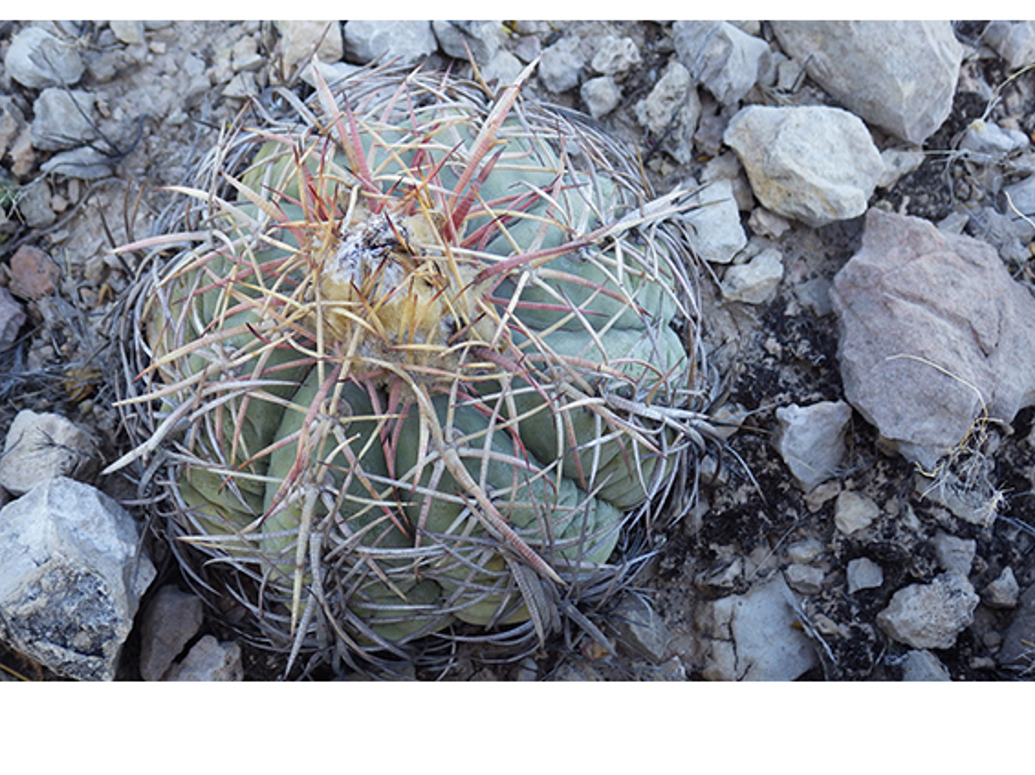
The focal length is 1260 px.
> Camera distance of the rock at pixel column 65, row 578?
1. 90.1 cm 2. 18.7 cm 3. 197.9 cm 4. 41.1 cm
4.
